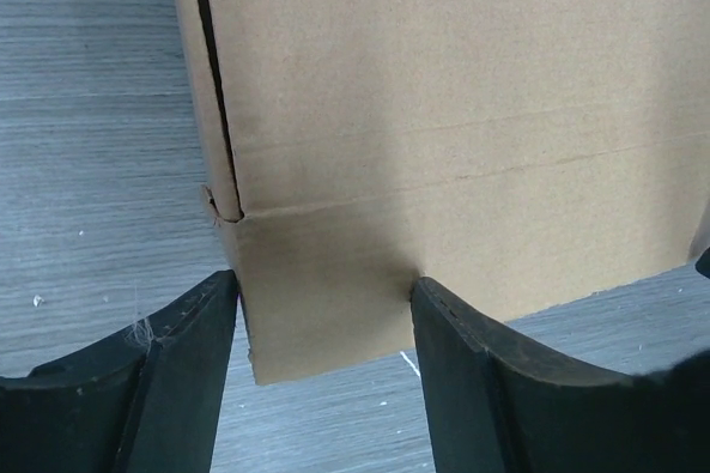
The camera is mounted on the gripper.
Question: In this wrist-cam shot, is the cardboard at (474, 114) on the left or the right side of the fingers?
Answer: right

